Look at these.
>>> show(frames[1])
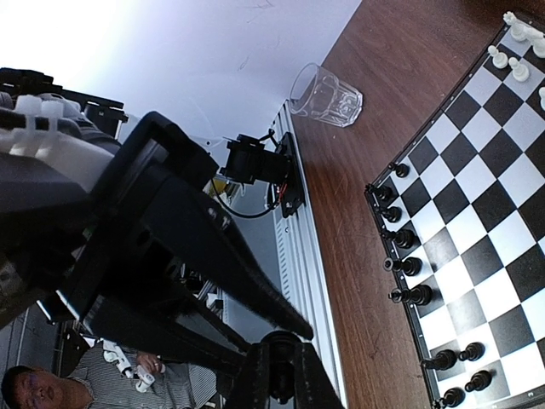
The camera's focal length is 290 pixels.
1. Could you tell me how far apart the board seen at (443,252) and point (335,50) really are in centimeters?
45.6 centimetres
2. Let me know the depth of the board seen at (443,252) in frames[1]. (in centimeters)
22.7 centimetres
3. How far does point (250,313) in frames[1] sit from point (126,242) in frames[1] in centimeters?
59.3 centimetres
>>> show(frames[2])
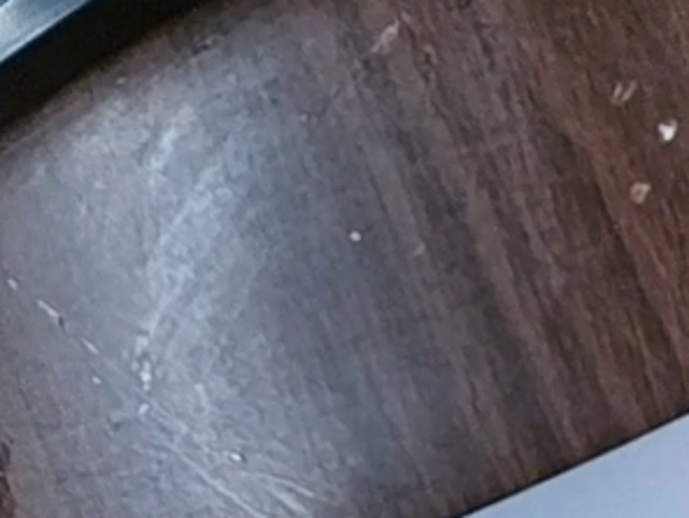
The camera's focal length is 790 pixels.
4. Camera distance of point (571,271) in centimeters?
8.7 centimetres
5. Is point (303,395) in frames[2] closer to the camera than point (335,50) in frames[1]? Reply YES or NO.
YES
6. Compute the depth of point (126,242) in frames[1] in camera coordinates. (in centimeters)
9.3 centimetres
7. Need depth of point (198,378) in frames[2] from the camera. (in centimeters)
10.1 centimetres
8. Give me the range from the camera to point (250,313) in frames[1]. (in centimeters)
63.4 centimetres
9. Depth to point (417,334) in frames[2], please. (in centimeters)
9.3 centimetres
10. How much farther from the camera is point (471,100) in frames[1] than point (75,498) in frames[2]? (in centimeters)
11.1 centimetres
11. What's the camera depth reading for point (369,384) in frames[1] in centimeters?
27.8 centimetres
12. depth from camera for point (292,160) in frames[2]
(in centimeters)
9.7 centimetres
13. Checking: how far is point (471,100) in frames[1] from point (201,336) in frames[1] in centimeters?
28.5 centimetres
